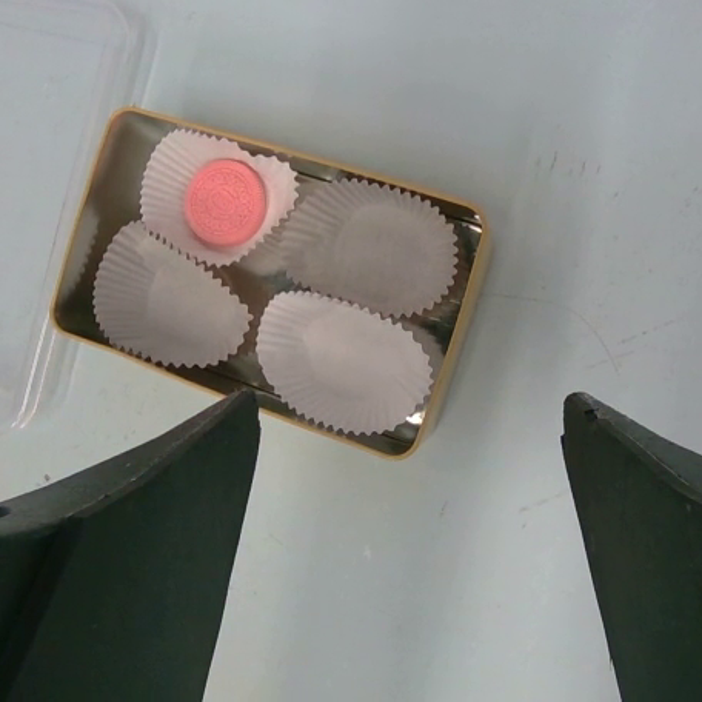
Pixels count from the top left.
**Question:** If the pink cookie and the paper cup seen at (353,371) were packed in a box in reverse order from how the photo shows them, which side would the paper cup be on, right or left?
**Answer:** left

**Question:** Seen from the camera, does reaching the paper cup from its right put the hand between the pink cookie and the paper cup?
**Answer:** no

**Question:** Would the tray seen at (134,131) mostly fit inside a crop of the image's right half?
**Answer:** no

**Question:** With scissors working up from the picture's bottom, which of the pink cookie or the paper cup do they reach first?
**Answer:** the paper cup

**Question:** Sweeping sideways from the photo's centre, which direction gets you to the tray seen at (134,131) before you hit the edge, left or right?
**Answer:** left

